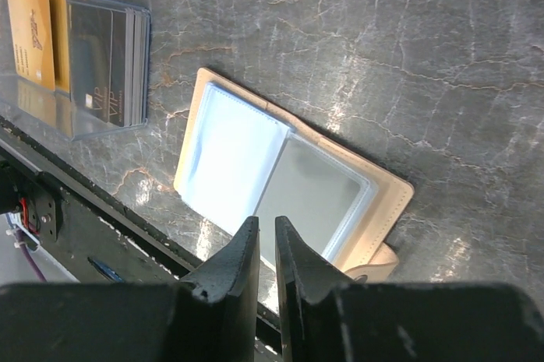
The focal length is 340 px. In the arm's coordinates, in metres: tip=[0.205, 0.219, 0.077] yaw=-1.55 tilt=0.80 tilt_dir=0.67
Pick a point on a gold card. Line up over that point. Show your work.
Gold card: pixel (27, 22)
Where the gripper would land: (320, 191)
Gap right in the picture ≈ -0.299 m
Gap up in the picture ≈ 0.119 m
Picture right, in the arm's axes = (cos(yaw), sin(yaw)) = (cos(-1.55), sin(-1.55)) = (0.021, -1.000)
Picture up, in the arm's axes = (-sin(yaw), cos(yaw)) = (1.000, 0.021)
Move = gap right × picture right + gap up × picture up = -0.299 × (0.021, -1.000) + 0.119 × (1.000, 0.021) = (0.113, 0.301) m
Target = tip + move = (0.205, 0.219) + (0.113, 0.301) = (0.318, 0.520) m
Distance to move = √(0.113² + 0.301²) = 0.322 m
Lined up before the move (within 0.02 m)? 0.322 ≥ 0.02, so no
